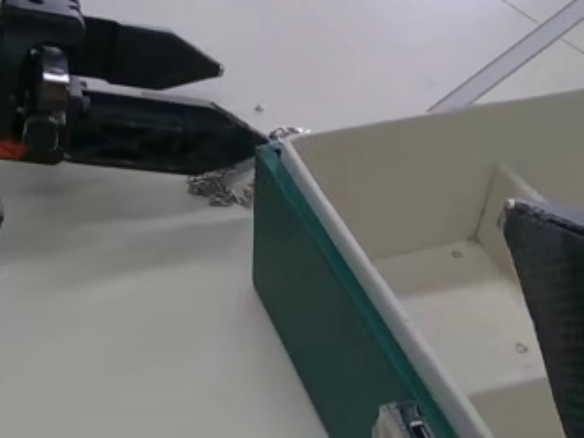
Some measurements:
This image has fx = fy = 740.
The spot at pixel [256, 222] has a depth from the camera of 236 millimetres.
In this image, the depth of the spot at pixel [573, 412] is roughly 92 millimetres.
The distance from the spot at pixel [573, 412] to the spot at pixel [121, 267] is 187 millimetres.
